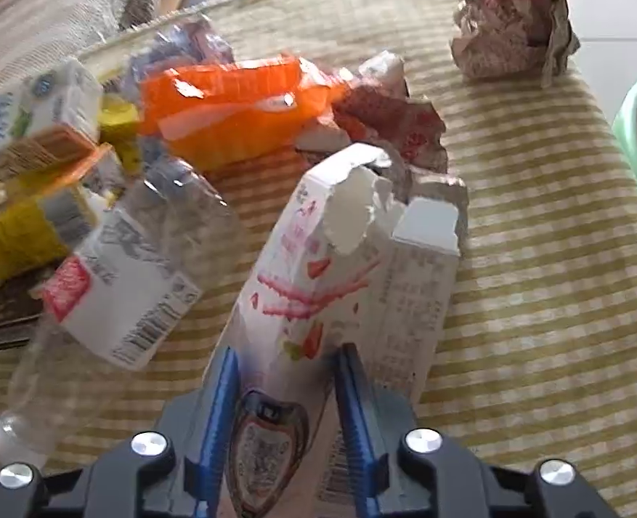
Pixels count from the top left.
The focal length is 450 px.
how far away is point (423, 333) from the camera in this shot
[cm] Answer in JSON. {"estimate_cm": 13}
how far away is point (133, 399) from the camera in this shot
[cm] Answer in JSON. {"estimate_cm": 20}
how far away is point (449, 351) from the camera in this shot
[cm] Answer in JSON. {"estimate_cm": 18}
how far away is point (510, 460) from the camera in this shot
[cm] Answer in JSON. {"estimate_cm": 15}
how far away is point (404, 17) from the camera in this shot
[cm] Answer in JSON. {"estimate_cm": 27}
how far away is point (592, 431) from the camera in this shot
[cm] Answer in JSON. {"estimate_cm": 15}
